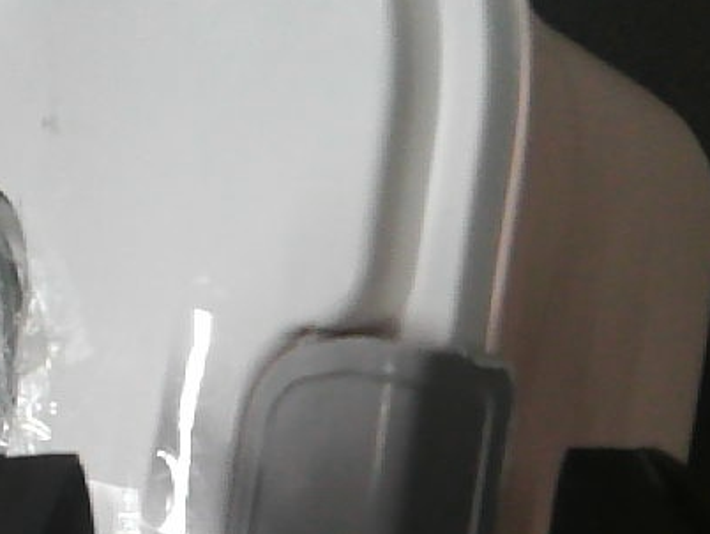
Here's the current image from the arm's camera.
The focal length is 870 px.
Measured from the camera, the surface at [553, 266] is 0.15 m away.
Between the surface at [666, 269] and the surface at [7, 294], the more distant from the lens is the surface at [666, 269].
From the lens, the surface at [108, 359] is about 0.14 m away.
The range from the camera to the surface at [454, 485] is 0.10 m.
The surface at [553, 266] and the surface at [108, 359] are 0.08 m apart.
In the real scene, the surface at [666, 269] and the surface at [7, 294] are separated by 0.14 m, point to point.
